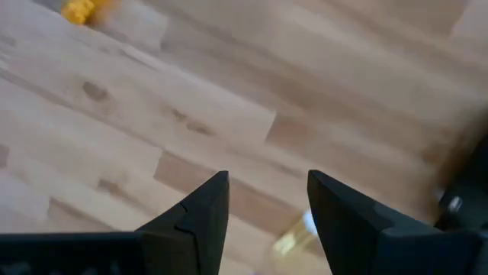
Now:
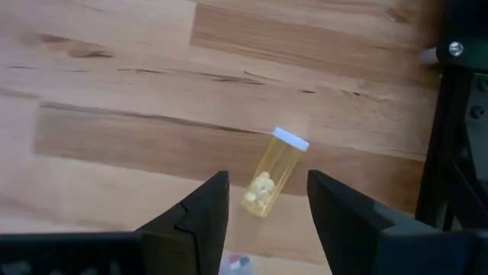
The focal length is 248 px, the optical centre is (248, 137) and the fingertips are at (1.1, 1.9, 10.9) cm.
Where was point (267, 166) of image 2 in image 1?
[298, 231]
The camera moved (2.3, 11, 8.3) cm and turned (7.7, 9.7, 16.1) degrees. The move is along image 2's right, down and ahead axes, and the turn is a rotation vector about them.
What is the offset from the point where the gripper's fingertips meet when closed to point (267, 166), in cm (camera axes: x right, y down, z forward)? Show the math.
In image 1: (298, 231)
Lens distortion: small
With the camera's turn undone = (298, 231) rotated by (-7.7, -9.7, -16.1) degrees = (287, 255)
Disparity in y = 255 - 166 = 89 px
Pixels from centre = 255 - 137 = 118 px
Depth = (focal length * move down - pixels from centre * move ahead) / disparity = (248 * 11 - 118 * 8.3) / 89 = (2728 - 979.4) / 89 = 1748.6 / 89 = 19.6 cm
Right of the camera = (x - centre x) * depth / focal length = (267 - 248) * 19.6 / 248 = 1.5 cm
Down from the camera = (y - centre y) * depth / focal length = (166 - 137) * 19.6 / 248 = 2.3 cm
From the fingertips = (right, down, depth) - fingertips = (1.5, 2.3, 19.6) - (1.1, 1.9, 10.9) = (0.4, 0.4, 8.7) cm
Would closing now pinch that exact spot? no
